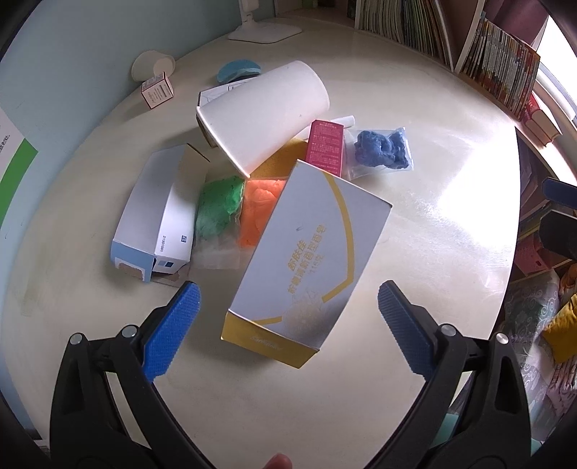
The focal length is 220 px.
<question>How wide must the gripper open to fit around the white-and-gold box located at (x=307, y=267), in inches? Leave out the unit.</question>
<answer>2.3</answer>
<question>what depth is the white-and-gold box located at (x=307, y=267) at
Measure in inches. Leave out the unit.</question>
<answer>4.7</answer>
